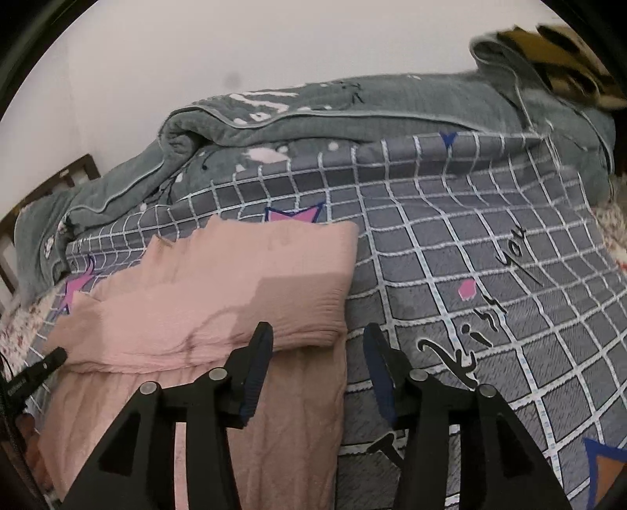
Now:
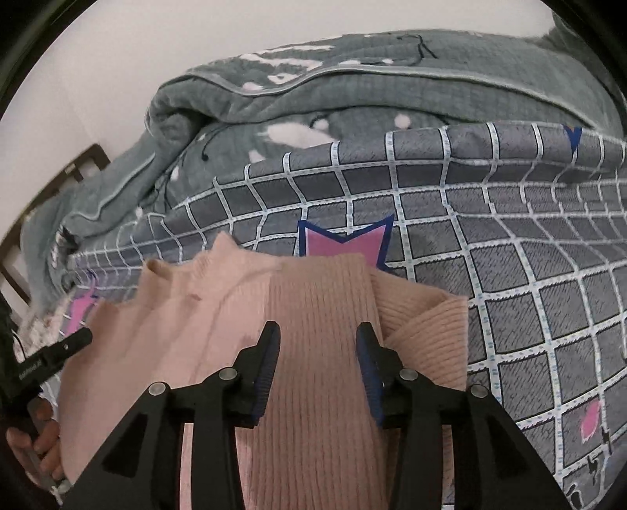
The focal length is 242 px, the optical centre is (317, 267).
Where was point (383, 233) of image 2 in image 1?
[316, 210]
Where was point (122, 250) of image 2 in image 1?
[127, 233]
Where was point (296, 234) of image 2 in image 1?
[263, 214]
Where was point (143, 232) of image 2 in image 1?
[149, 218]
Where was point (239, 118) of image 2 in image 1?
[229, 142]
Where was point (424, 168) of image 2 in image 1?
[342, 171]
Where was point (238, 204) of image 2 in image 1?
[225, 199]
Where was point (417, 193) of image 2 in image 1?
[341, 190]
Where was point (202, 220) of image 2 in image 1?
[198, 210]
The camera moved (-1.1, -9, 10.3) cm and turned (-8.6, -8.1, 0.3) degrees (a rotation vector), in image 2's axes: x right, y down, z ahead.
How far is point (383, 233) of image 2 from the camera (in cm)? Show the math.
Same point in image 1: (316, 210)
Lens distortion: small
Corrected for the turn = (316, 210) rotated by (8.6, 8.1, -0.3) degrees = (351, 169)
Parallax in y = 169 - 233 = -64 px
Pixels from centre = 169 - 267 = -98 px
Depth = (focal length × move down - pixels from centre × move ahead) / parallax = (242 × (-9) - (-98) × 10.3) / (-64) = (-2178 - (-1009.4)) / (-64) = -1168.6 / (-64) = 18.3 cm
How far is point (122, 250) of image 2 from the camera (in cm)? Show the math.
Same point in image 1: (127, 233)
Lens distortion: too large to triangulate
Depth by eye ≈ 27.4 cm
